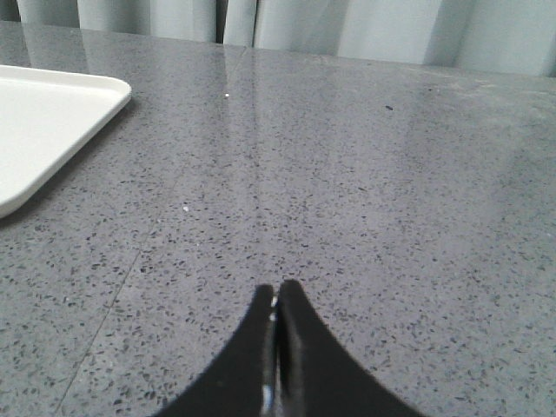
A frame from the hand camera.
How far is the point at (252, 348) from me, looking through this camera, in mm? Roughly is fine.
80 millimetres
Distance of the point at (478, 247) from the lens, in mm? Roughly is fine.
244 millimetres
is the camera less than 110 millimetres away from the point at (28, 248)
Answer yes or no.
no
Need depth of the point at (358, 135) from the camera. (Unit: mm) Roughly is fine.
364 millimetres
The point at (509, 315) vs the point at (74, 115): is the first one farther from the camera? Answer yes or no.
no
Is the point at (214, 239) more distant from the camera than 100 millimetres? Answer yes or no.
yes
